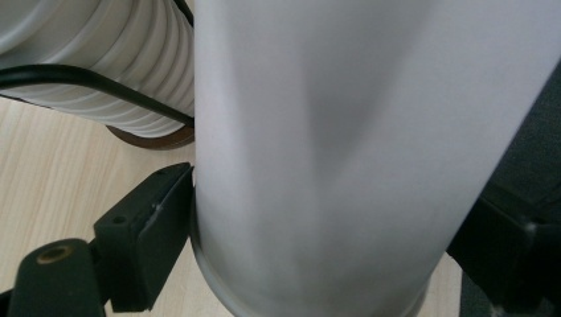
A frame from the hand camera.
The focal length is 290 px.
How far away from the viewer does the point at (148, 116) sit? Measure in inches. 6.8in.
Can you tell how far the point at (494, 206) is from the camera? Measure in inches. 2.4in.
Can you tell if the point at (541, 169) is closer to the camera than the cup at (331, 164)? No.
